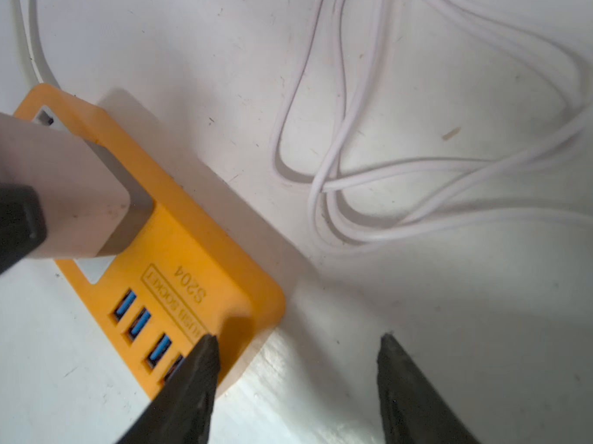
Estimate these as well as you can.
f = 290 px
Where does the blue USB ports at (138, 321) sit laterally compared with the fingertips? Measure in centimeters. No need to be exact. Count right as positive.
-6
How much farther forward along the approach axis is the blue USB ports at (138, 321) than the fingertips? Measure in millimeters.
12
